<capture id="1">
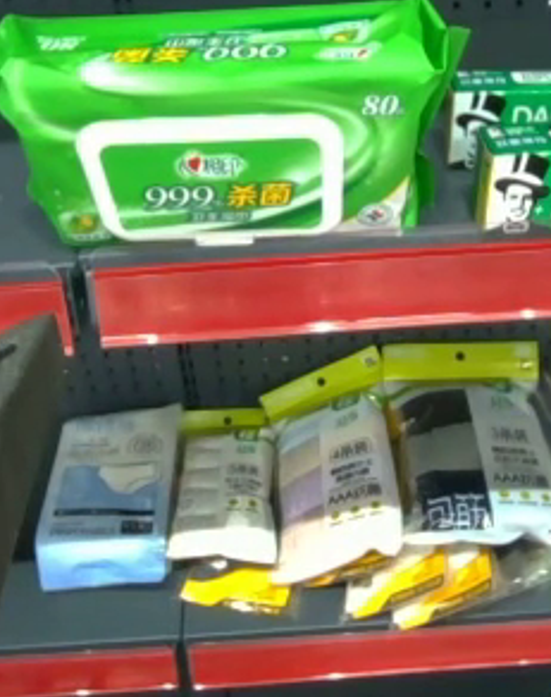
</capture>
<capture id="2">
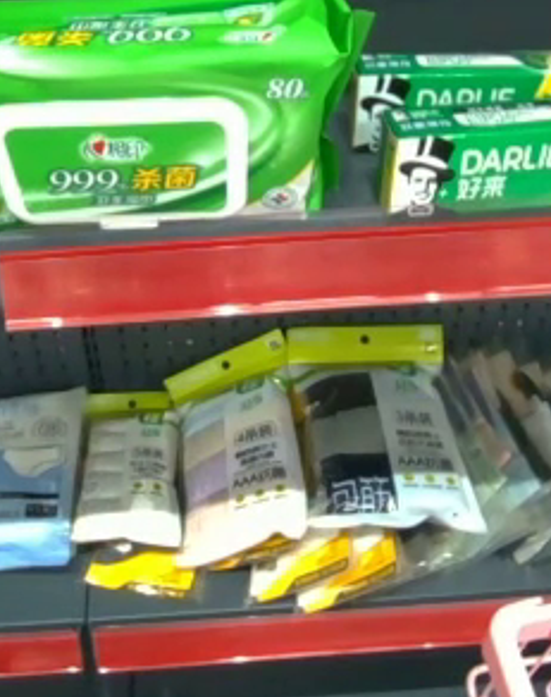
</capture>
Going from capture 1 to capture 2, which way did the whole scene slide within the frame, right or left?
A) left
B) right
A) left
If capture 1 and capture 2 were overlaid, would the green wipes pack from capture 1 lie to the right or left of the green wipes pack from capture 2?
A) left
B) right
B) right
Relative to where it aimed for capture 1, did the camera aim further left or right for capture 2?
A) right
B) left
A) right
